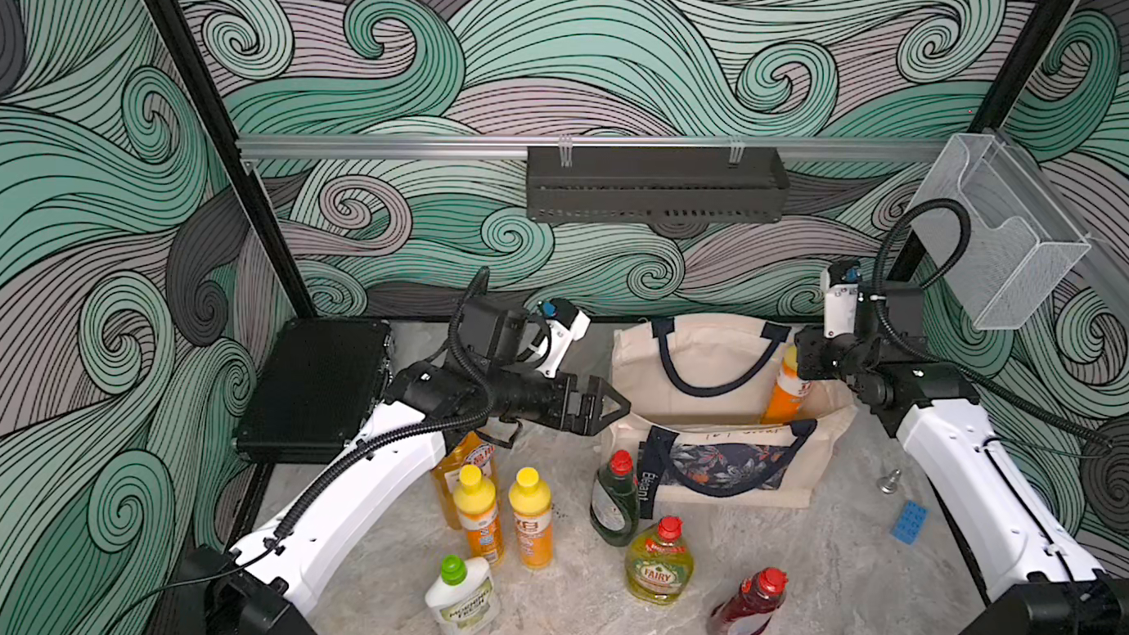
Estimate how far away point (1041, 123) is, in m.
0.851
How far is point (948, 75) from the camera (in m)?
0.902
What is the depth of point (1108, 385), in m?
0.748
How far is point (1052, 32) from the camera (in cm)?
82.1
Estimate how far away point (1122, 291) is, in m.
0.694
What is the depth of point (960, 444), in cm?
51.4
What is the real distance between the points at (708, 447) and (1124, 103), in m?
0.665
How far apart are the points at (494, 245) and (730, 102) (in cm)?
48.6
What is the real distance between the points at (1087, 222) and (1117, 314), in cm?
14.8
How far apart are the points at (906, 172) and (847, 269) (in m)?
0.458
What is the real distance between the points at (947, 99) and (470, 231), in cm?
81.7
